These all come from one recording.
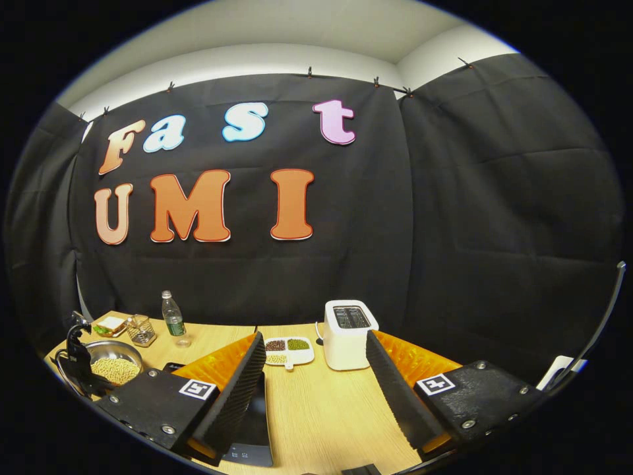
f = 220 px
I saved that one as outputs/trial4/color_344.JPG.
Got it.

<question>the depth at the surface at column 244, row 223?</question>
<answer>about 30.5 inches</answer>
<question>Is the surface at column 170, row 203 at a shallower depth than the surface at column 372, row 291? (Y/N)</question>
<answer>Y</answer>
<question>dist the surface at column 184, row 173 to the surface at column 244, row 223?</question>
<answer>about 14.6 inches</answer>
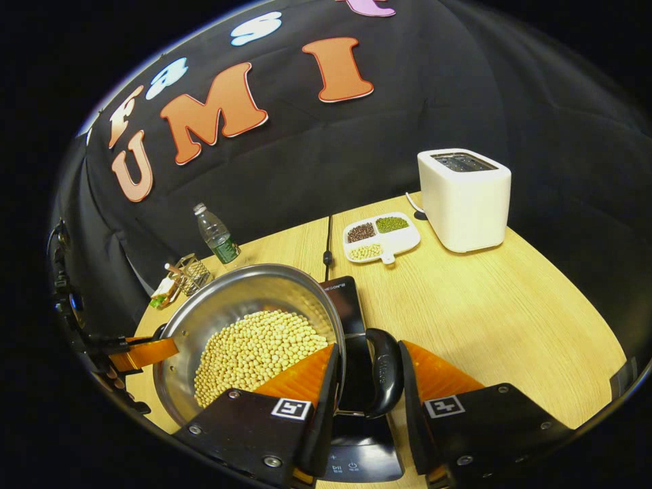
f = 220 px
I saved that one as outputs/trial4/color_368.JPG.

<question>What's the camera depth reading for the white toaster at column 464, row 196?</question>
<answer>about 9.7 inches</answer>
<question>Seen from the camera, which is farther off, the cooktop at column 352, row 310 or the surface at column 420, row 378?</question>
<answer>the cooktop at column 352, row 310</answer>
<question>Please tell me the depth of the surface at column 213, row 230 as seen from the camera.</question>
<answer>about 17.8 inches</answer>
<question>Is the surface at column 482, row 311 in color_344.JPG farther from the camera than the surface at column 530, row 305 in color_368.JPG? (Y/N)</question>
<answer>Y</answer>
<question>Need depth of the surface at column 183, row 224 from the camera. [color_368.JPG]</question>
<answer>about 28.9 inches</answer>
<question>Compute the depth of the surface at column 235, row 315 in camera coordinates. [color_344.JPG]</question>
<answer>about 30.6 inches</answer>
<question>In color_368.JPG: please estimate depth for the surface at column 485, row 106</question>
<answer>about 17.4 inches</answer>
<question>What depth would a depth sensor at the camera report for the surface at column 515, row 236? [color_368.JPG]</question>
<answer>about 11.5 inches</answer>
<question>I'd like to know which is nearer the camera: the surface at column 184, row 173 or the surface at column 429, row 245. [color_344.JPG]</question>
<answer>the surface at column 184, row 173</answer>
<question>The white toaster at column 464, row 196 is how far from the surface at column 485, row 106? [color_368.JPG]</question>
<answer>about 23.9 inches</answer>
